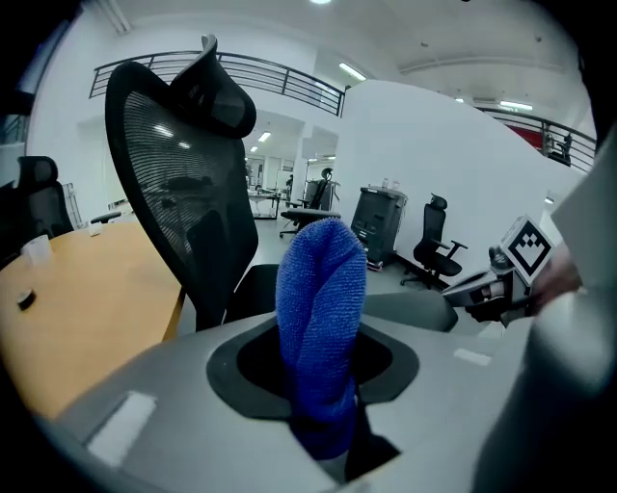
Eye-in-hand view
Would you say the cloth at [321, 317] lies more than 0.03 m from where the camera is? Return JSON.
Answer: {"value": true}
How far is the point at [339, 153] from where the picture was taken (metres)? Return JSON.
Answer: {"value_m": 3.21}
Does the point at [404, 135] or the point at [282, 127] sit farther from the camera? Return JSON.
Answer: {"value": "point at [282, 127]"}
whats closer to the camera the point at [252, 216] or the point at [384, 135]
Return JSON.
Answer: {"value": "point at [252, 216]"}
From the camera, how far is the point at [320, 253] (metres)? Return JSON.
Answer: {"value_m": 0.07}
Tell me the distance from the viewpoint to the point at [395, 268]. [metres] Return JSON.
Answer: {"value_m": 2.00}
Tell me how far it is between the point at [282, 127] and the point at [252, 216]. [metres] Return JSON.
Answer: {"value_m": 4.10}
